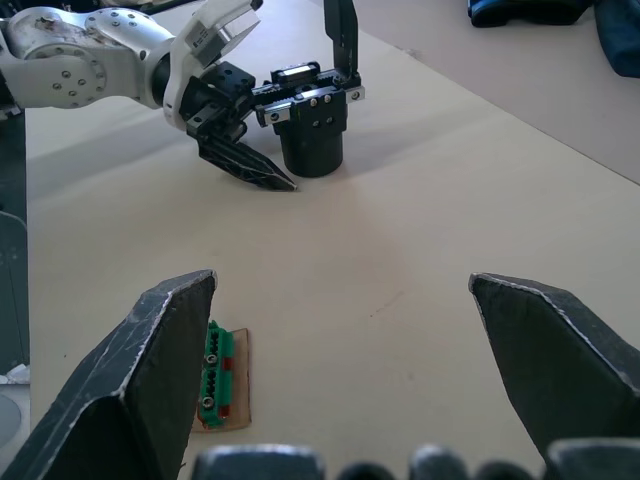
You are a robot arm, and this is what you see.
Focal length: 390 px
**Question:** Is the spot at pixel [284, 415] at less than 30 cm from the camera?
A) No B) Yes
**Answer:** B

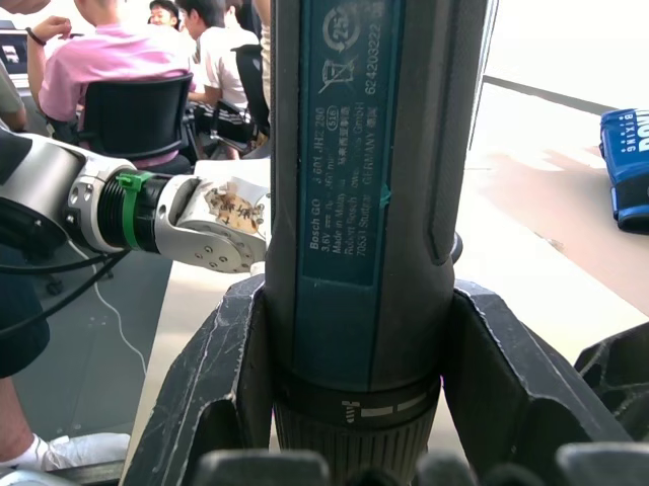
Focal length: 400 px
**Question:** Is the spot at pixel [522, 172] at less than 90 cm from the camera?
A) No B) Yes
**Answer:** B

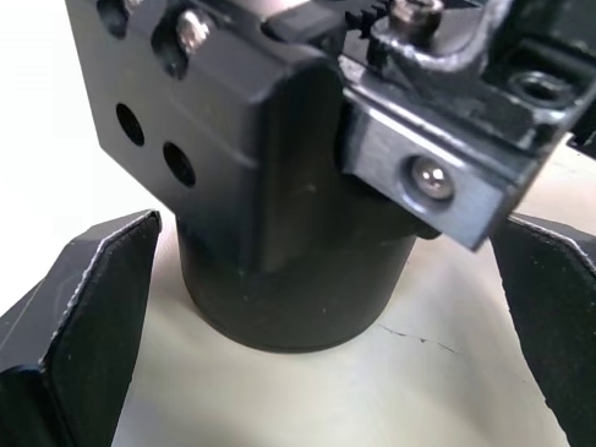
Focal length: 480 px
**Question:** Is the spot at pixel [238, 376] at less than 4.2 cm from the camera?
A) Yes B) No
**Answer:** B

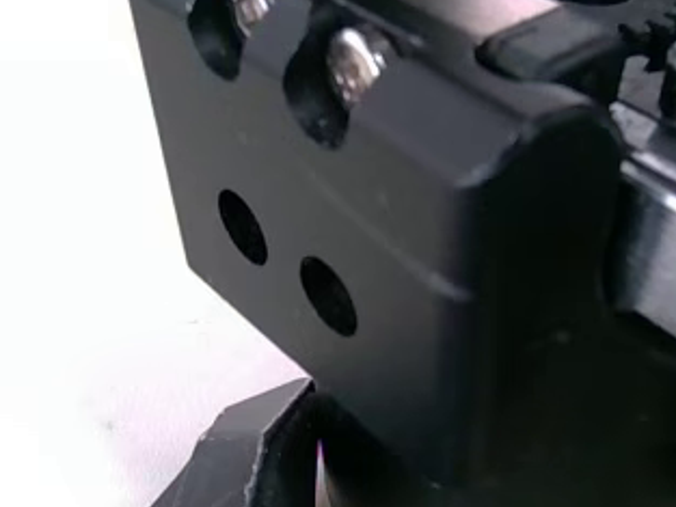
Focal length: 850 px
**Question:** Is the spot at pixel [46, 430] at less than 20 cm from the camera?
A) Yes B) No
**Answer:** A

